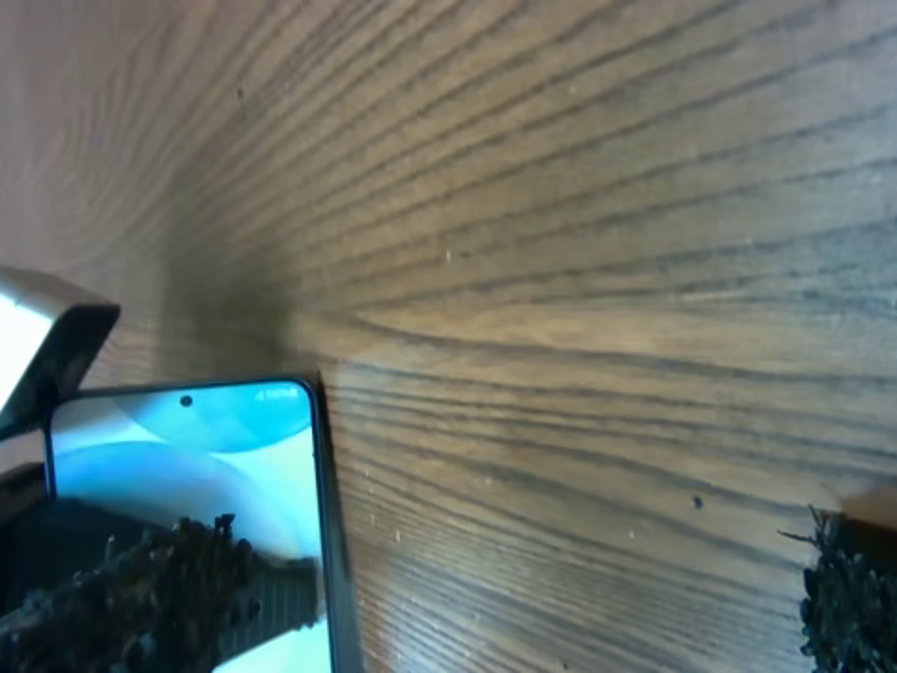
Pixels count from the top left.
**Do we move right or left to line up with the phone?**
left

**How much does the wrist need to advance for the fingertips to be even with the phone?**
0.079 m

